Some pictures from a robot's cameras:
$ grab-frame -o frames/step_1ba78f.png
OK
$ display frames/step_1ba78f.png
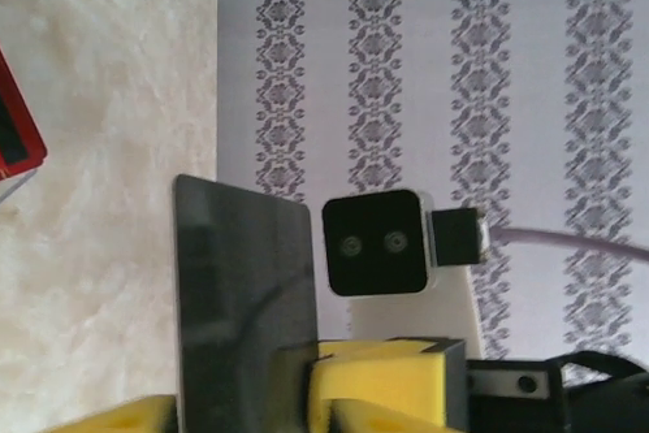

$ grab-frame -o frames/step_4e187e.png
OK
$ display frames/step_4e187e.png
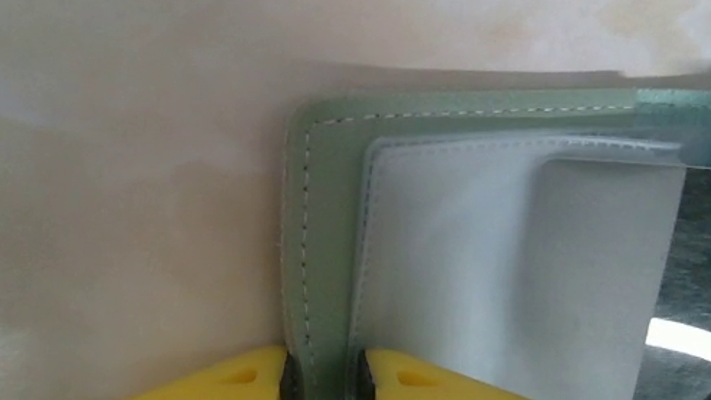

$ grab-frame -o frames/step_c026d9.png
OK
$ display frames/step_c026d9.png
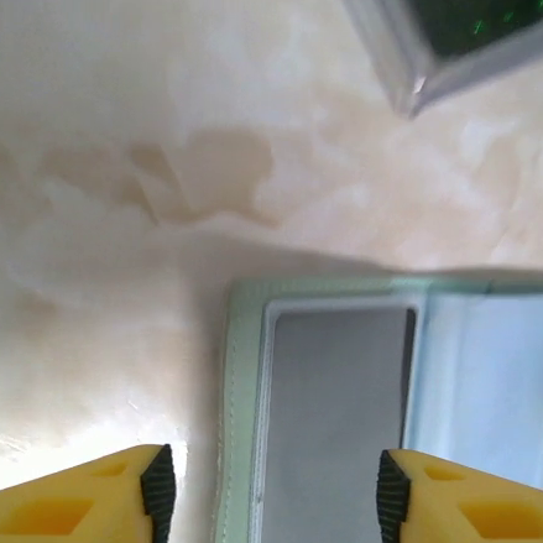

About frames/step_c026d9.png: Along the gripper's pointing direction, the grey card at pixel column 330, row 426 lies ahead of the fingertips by 0.04m.
